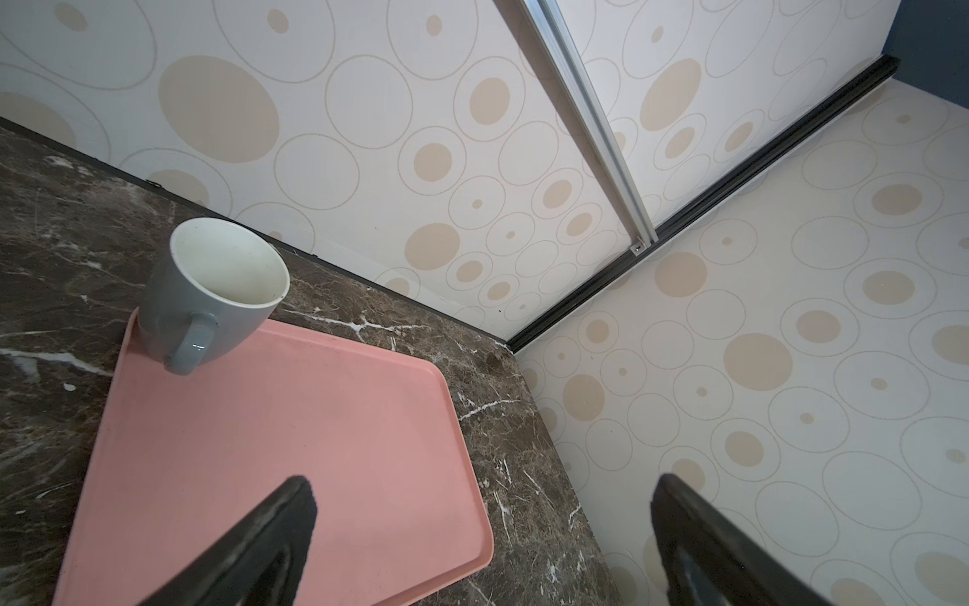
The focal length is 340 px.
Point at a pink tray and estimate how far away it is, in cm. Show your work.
Location: (288, 446)
Edge pixels: (90, 459), (470, 459)
Size in the image = 470 − 90 = 380 px
Physical size ≈ 37.7 cm
Distance = focal length × physical size ÷ size in the image = 340 × 37.7 ÷ 380 = 33.7 cm
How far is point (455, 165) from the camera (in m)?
0.52
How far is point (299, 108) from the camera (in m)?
0.39
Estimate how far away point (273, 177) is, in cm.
43.6
